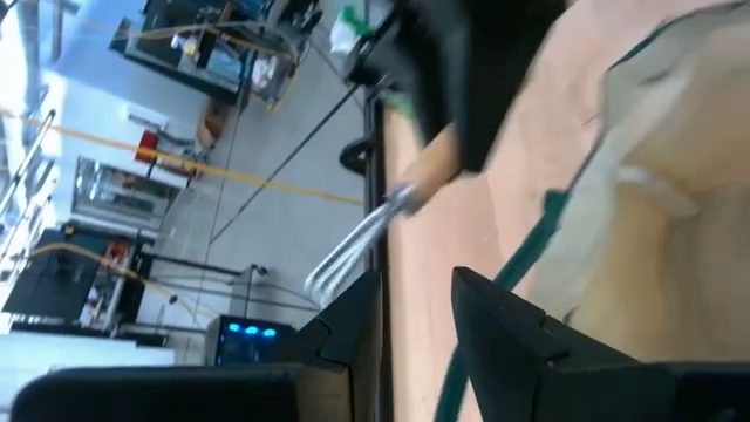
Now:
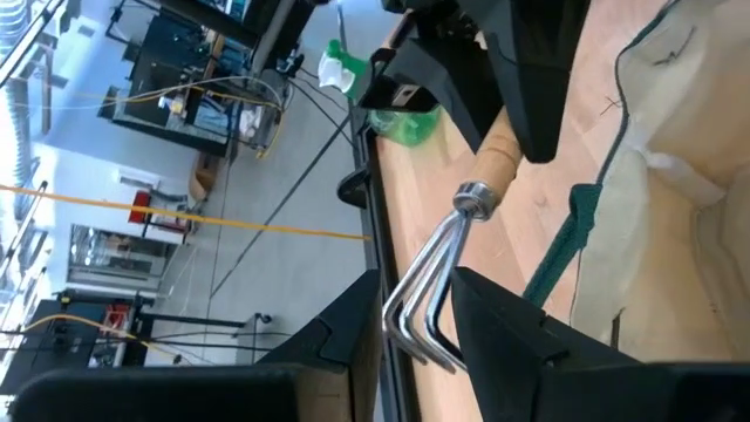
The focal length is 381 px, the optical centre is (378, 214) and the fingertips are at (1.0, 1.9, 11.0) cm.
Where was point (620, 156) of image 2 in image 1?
[593, 168]
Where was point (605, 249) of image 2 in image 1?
[564, 253]
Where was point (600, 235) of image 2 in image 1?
[562, 240]
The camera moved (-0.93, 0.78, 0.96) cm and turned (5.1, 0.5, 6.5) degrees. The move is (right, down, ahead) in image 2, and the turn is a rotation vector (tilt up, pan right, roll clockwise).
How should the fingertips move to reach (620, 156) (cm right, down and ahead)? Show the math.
Same point in image 1: (593, 168)
Lens distortion: small
With the camera's turn undone = (593, 168) rotated by (-5.1, -0.5, -6.5) degrees = (582, 179)
Parallax in x = 582 - 620 = -38 px
Pixels from centre = 582 - 378 = 204 px
Depth = (focal length × move right - pixels from centre × move ahead) / parallax = (381 × (-0.93) - 204 × 0.96) / (-38) = (-354.33 - 195.84) / (-38) = -550.17 / (-38) = 14.5 cm
Right of the camera = (x - centre x) × depth / focal length = (620 - 378) × 14.5 / 381 = 9.2 cm
Down from the camera = (y - centre y) × depth / focal length = (156 - 214) × 14.5 / 381 = -2.2 cm
From the fingertips = (right, down, depth) - fingertips = (9.2, -2.2, 14.5) - (1.0, 1.9, 11.0) = (8.2, -4.1, 3.5) cm
Between the fingers? no
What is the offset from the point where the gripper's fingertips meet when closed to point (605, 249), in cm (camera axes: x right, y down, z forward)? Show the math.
Same point in image 1: (564, 253)
Lens distortion: small
With the camera's turn undone = (564, 253) rotated by (-5.1, -0.5, -6.5) degrees = (567, 266)
Parallax in x = 567 - 605 = -38 px
Pixels from centre = 567 - 378 = 189 px
Depth = (focal length × move right - pixels from centre × move ahead) / parallax = (381 × (-0.93) - 189 × 0.96) / (-38) = (-354.33 - 181.44) / (-38) = -535.77 / (-38) = 14.1 cm
Right of the camera = (x - centre x) × depth / focal length = (605 - 378) × 14.1 / 381 = 8.4 cm
Down from the camera = (y - centre y) × depth / focal length = (249 - 214) × 14.1 / 381 = 1.3 cm
From the fingertips = (right, down, depth) - fingertips = (8.4, 1.3, 14.1) - (1.0, 1.9, 11.0) = (7.4, -0.6, 3.1) cm
Between the fingers? no
